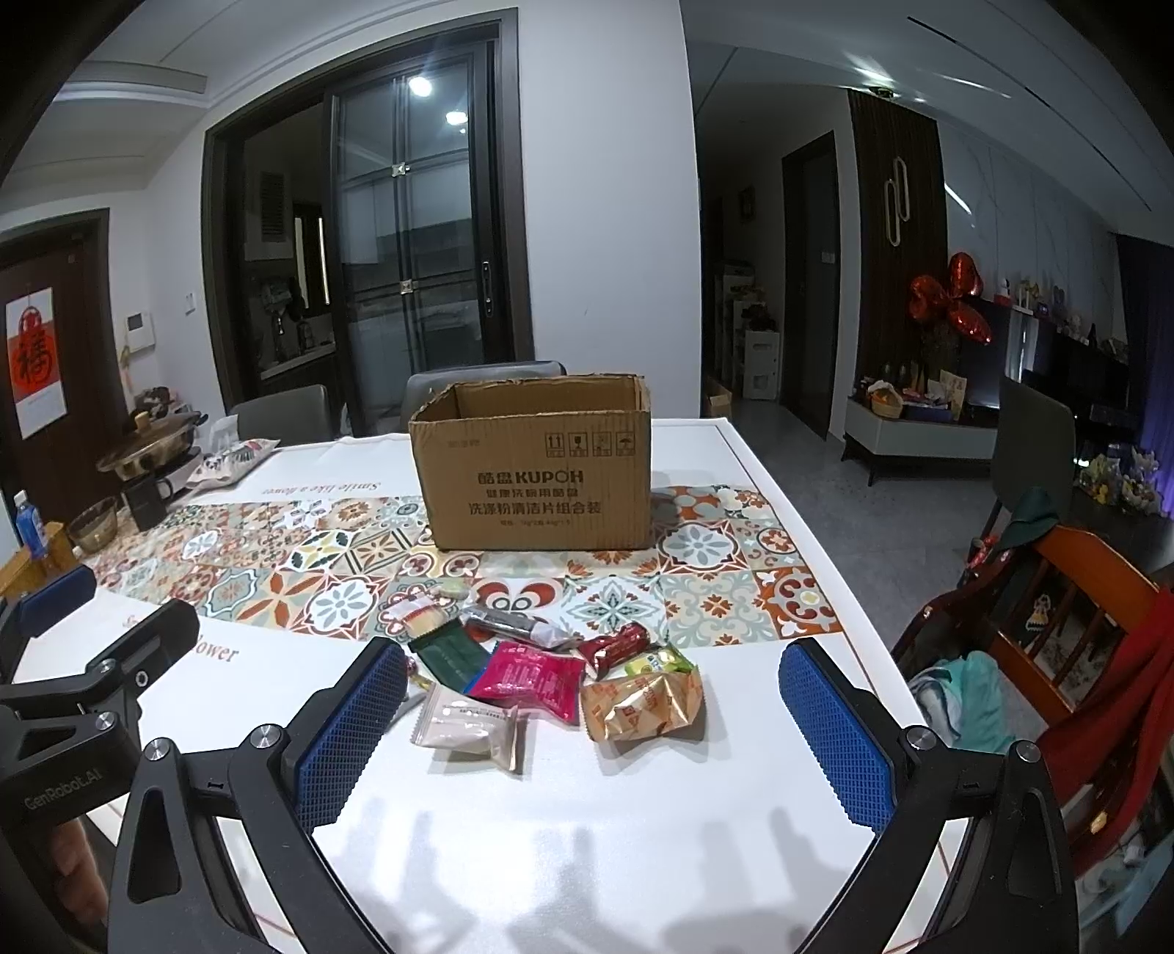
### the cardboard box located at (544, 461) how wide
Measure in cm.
The width across the cardboard box located at (544, 461) works out to 22.8 cm.

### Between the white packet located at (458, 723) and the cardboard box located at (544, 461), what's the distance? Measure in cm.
The segment joining the white packet located at (458, 723) and the cardboard box located at (544, 461) has a length of 24.5 cm.

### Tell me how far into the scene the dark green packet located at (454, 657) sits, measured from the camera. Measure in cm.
Looking through the camera, the dark green packet located at (454, 657) is about 32.4 cm away.

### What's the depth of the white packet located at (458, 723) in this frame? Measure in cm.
In camera coordinates, the white packet located at (458, 723) has a depth of 25.3 cm.

